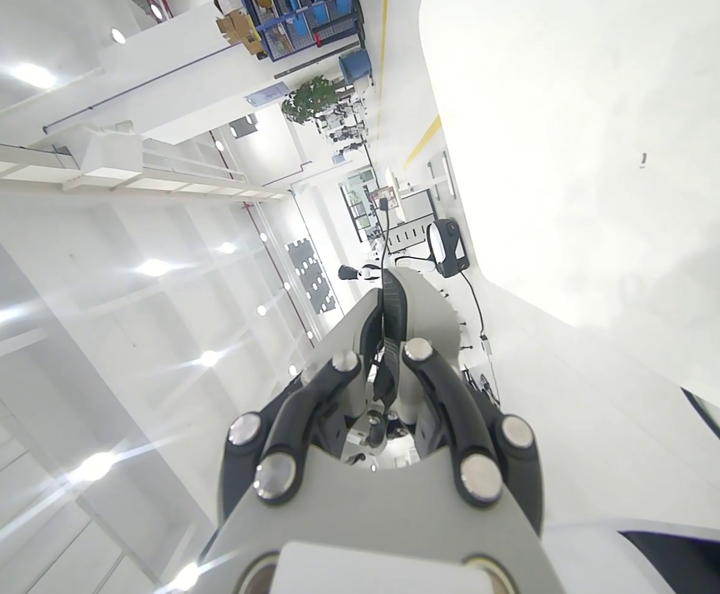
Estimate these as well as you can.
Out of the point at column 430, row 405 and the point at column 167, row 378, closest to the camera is the point at column 430, row 405.
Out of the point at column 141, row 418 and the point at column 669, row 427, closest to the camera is the point at column 669, row 427.
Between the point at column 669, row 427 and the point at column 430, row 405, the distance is 1.68m.
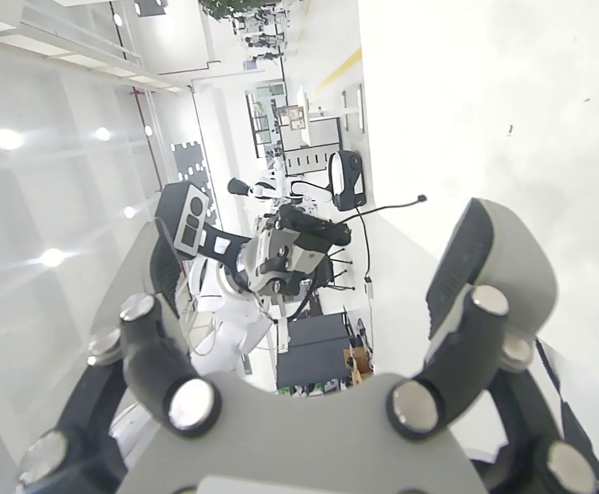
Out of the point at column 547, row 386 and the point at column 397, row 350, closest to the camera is the point at column 547, row 386.
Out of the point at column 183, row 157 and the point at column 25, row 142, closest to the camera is the point at column 25, row 142.
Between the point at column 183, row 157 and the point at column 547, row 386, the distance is 7.39m.
